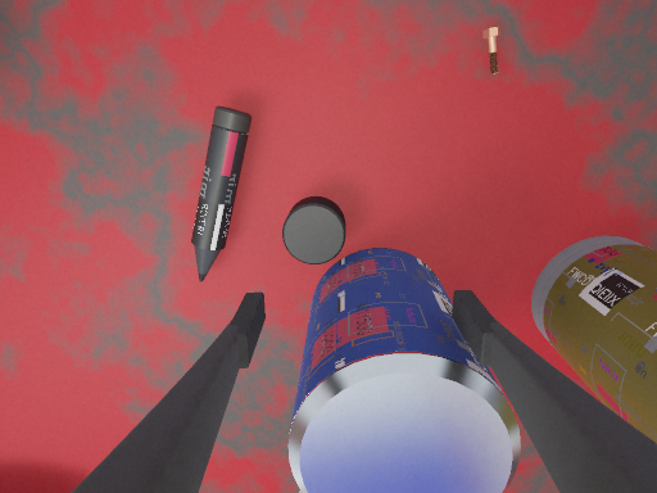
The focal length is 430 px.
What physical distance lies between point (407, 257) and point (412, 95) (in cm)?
7.8

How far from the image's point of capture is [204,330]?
0.806ft

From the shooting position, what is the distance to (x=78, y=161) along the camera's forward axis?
219mm

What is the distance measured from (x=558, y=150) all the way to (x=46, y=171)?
0.851 feet

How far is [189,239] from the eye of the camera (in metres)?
0.23

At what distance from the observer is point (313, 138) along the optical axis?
21.1cm

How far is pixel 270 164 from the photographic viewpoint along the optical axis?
21.6 centimetres

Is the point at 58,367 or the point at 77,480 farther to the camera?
the point at 77,480

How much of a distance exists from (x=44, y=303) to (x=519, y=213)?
0.27 meters

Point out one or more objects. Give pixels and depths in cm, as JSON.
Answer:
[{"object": "marker", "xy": [220, 185], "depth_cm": 20.3}, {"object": "can", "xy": [395, 389], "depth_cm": 12.5}, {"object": "bolt", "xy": [492, 46], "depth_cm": 19.1}, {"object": "cylinder", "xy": [315, 230], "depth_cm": 20.4}]

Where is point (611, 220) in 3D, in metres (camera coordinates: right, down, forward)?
(0.145, -0.013, 0.218)

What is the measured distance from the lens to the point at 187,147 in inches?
8.44

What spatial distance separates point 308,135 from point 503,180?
0.10 m

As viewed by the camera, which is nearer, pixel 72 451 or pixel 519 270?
pixel 519 270

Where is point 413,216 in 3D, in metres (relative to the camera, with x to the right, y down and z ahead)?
(0.044, -0.016, 0.221)

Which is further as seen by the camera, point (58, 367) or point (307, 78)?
point (58, 367)

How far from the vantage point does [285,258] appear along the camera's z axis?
0.23m

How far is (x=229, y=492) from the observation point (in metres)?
0.28
